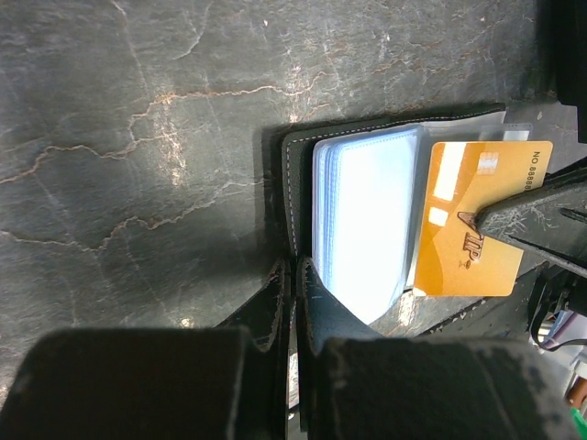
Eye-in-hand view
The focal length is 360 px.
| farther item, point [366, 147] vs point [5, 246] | point [366, 147] |
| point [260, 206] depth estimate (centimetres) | 13.6 |
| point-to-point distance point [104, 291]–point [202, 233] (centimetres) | 3.5 |
